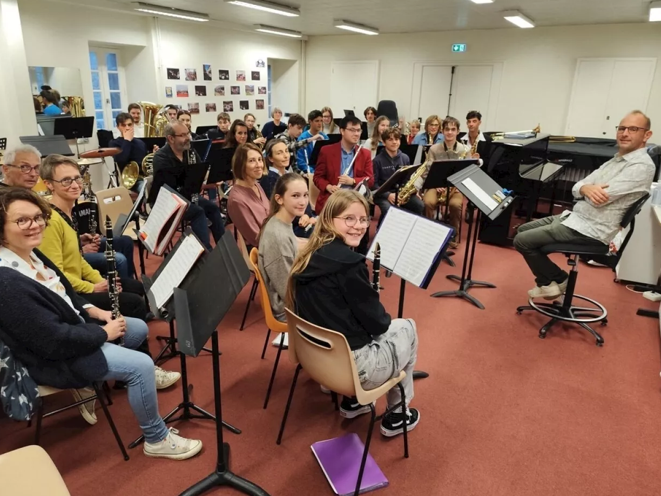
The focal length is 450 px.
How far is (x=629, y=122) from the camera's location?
3.23m

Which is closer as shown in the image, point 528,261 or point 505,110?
point 528,261

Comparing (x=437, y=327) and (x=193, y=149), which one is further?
(x=193, y=149)

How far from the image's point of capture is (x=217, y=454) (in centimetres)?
227

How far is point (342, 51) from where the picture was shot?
11.8 metres

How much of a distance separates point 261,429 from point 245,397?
0.99 feet

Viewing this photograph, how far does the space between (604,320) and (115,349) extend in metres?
3.73

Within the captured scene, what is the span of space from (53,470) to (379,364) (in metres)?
1.29

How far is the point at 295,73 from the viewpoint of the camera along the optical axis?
12523 mm

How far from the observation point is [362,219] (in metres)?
2.21

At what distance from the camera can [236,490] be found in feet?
7.04

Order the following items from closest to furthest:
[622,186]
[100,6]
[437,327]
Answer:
[622,186] < [437,327] < [100,6]

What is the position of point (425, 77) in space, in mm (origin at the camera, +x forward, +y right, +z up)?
(10783, 2274, 4071)

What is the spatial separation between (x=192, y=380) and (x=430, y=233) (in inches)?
70.8

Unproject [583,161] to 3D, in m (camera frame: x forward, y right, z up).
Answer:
(7.18, 4.00, 1.37)

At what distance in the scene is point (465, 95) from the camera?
1034cm

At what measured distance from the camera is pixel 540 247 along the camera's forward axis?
3.60m

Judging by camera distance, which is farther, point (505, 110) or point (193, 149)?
point (505, 110)

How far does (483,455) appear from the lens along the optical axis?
2404 millimetres

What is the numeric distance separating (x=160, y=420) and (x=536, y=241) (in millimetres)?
2964

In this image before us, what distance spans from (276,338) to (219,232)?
2.11m

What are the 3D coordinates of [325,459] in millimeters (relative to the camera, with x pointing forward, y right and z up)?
(2309, -27, -1079)

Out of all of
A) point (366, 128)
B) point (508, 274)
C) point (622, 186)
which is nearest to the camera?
point (622, 186)
